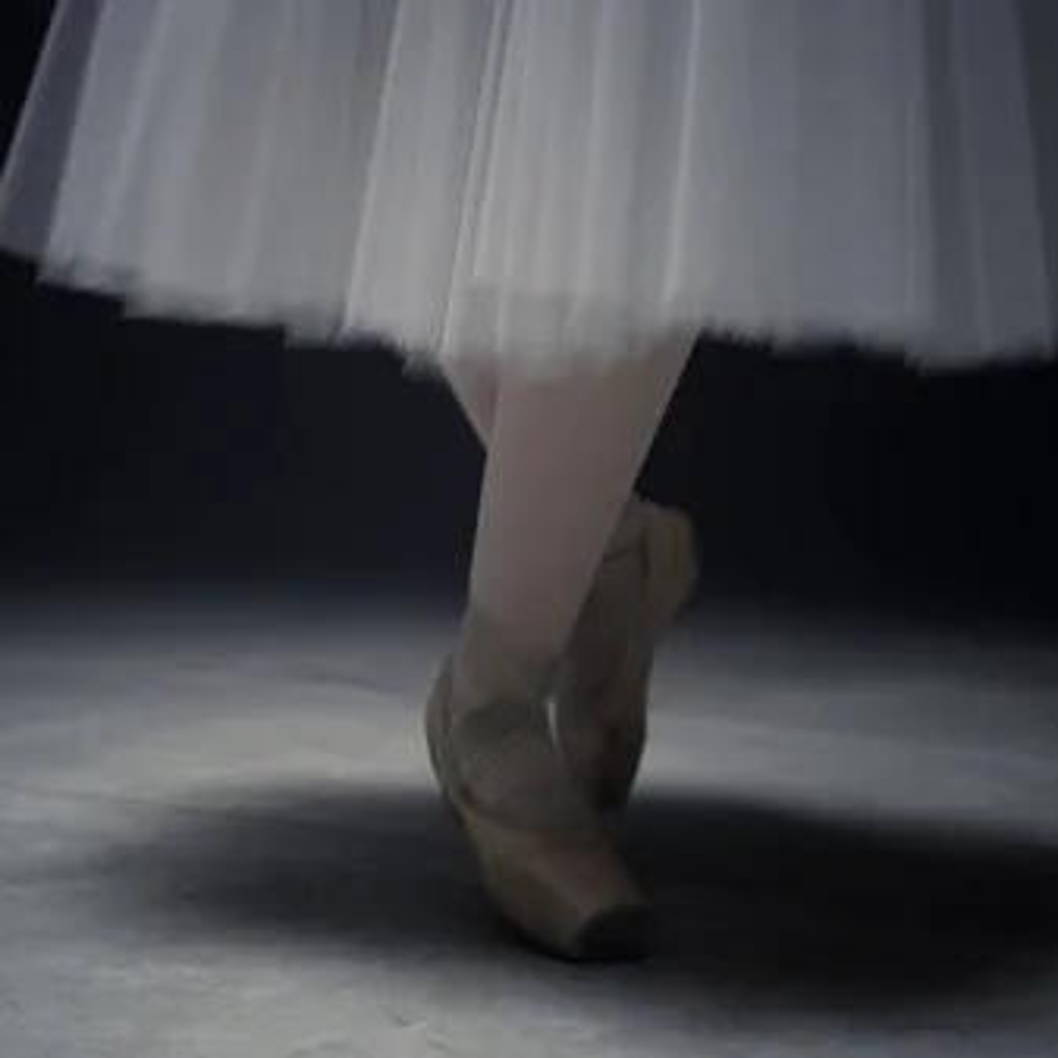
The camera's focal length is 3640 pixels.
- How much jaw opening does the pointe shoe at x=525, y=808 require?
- about 0.07 meters
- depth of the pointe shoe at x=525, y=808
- about 2.17 meters
